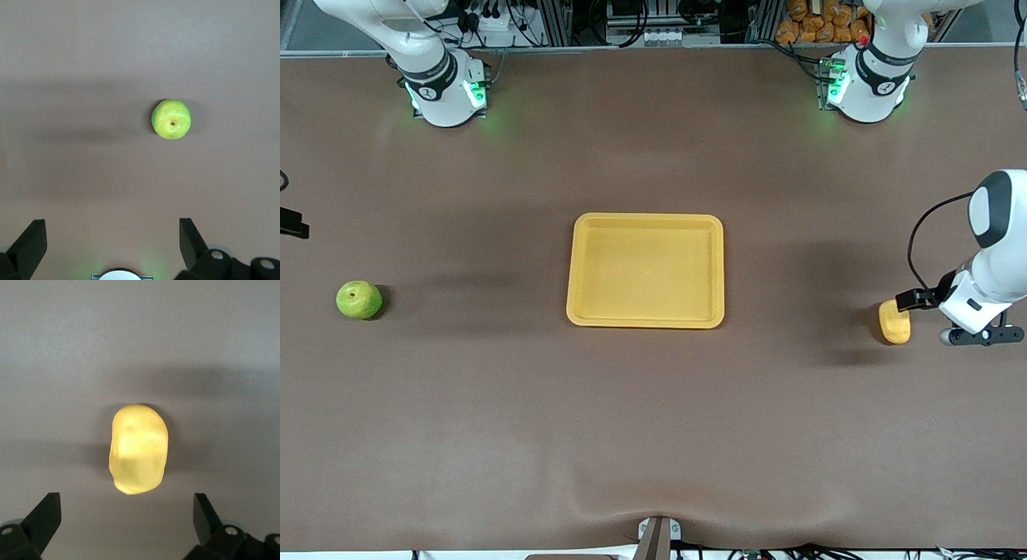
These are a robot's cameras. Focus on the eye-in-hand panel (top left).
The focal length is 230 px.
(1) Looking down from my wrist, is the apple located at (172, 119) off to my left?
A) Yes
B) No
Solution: B
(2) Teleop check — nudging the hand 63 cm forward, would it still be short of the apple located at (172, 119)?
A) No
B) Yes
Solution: A
